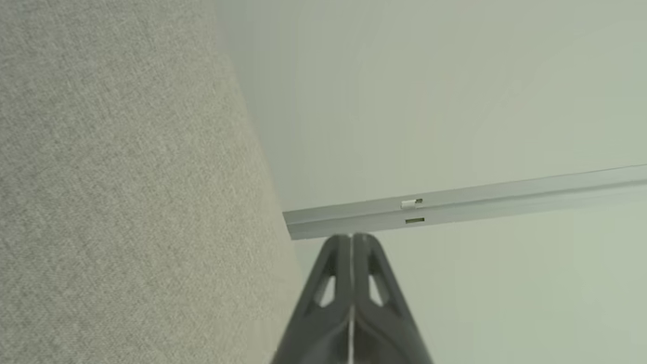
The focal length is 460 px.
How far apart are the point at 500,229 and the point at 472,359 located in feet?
1.100

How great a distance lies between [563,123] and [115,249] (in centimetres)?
66.8

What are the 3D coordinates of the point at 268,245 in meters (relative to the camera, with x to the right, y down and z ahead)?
(-0.046, 0.055, 0.386)

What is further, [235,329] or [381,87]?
[381,87]

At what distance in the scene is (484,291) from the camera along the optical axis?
0.841 m

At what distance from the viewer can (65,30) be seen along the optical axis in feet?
0.659

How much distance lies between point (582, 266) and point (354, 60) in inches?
21.38

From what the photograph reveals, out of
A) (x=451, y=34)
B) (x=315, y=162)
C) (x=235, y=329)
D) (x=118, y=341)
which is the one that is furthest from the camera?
(x=315, y=162)

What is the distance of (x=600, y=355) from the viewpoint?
0.861 metres

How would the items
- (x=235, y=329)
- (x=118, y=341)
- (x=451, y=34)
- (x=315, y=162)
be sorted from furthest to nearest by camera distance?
(x=315, y=162)
(x=451, y=34)
(x=235, y=329)
(x=118, y=341)

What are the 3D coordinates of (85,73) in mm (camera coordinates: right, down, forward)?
(-106, -48, 208)

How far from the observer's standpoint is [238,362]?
29.4 centimetres

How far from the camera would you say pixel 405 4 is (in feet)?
2.101

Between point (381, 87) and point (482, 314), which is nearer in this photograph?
point (381, 87)

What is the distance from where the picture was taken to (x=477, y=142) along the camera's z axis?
71.2 centimetres

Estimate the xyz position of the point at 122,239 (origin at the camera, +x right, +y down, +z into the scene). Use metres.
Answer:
(-0.094, 0.027, 0.210)

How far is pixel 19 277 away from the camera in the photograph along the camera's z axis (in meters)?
0.158

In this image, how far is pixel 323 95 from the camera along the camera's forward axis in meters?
0.714

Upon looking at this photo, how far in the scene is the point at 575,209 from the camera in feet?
2.413

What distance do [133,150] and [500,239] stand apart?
0.701m

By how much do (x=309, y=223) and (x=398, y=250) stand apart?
0.174 m

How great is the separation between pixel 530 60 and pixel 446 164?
0.636 ft

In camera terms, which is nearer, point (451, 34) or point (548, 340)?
point (451, 34)
